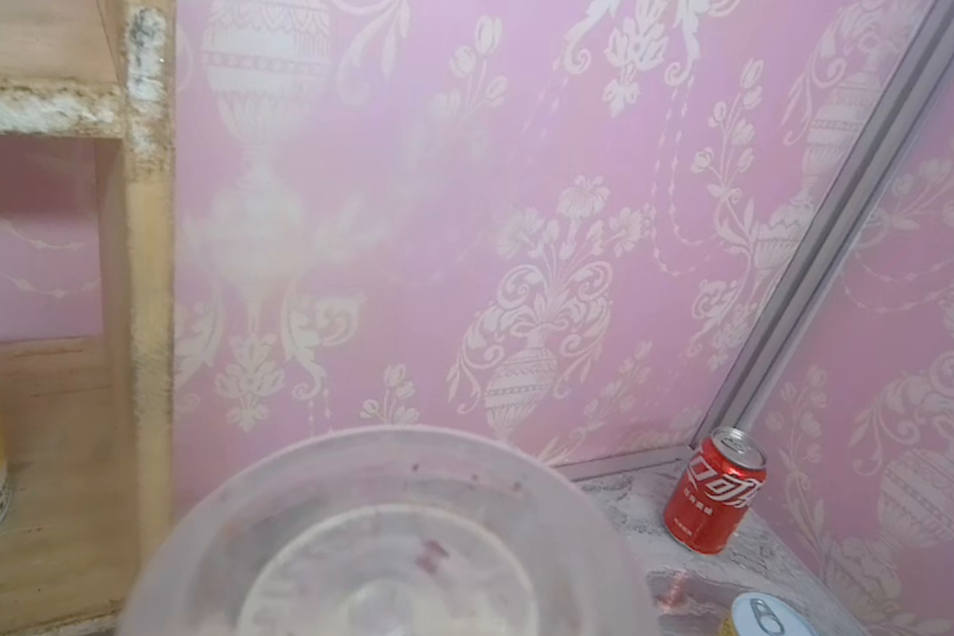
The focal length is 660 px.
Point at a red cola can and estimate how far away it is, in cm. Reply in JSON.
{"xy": [722, 480], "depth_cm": 63.1}
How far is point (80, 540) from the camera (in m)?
0.309
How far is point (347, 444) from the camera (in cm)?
8.9
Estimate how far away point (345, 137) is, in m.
0.458
